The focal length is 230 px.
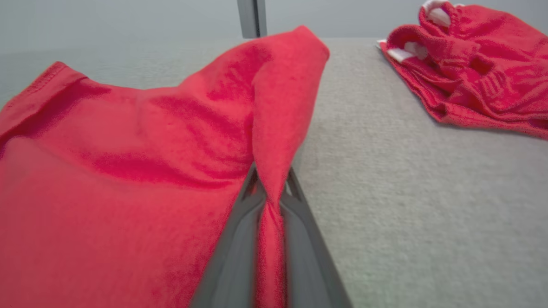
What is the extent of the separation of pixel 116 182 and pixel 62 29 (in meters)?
0.806

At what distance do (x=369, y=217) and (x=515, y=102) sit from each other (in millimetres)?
132

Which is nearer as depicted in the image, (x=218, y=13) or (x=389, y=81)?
(x=389, y=81)

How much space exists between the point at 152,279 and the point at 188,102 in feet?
0.286

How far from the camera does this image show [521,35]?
0.654 feet

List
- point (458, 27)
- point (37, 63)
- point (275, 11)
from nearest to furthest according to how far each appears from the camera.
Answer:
point (458, 27)
point (37, 63)
point (275, 11)

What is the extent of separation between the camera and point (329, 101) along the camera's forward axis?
0.179 meters

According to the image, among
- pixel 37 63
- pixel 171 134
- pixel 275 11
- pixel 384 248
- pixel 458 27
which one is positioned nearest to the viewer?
pixel 384 248

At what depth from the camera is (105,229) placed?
0.347 feet

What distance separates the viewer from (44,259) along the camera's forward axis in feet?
0.311

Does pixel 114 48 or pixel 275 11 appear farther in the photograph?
pixel 275 11

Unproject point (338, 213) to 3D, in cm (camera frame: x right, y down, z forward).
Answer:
(3.3, 3.1, 11.8)

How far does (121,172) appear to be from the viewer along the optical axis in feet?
0.416

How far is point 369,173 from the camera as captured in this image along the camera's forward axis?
0.134 metres

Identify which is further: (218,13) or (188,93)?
(218,13)

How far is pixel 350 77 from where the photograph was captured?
20.6cm

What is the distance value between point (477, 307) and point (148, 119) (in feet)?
0.610

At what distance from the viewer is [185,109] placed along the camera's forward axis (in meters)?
0.128

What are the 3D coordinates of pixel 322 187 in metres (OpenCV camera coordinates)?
(0.028, 0.019, 0.128)

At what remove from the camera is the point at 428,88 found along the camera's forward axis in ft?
0.579

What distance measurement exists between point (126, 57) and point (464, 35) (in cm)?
35.7

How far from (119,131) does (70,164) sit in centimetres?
3.2

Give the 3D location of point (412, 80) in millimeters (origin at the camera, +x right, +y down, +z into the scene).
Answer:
(117, -62, 189)
